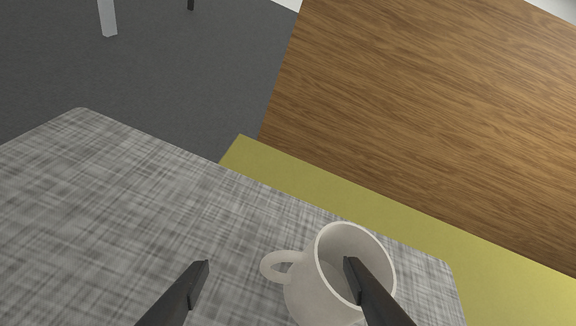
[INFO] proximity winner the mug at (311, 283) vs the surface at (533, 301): mug at (311, 283)
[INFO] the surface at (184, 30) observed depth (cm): 216
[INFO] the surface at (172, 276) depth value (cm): 23
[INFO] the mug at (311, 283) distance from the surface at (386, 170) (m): 0.63
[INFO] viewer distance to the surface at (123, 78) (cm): 144
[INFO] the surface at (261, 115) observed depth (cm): 165
